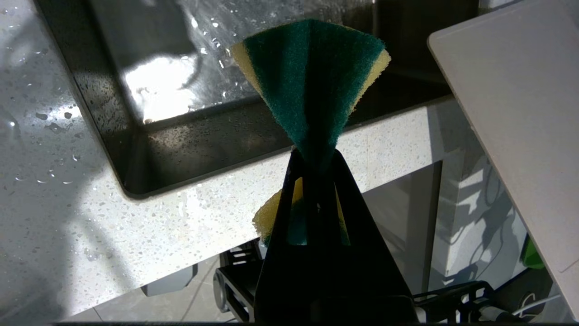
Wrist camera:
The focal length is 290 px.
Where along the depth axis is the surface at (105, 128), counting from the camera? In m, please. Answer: roughly 0.285 m
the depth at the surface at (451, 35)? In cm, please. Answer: roughly 34.5 cm
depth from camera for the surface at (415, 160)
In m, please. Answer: roughly 0.442 m
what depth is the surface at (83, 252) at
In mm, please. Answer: roughly 284 mm
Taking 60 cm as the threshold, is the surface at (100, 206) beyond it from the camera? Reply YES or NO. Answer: NO
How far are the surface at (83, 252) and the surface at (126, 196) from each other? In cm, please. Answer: roughly 7.0 cm
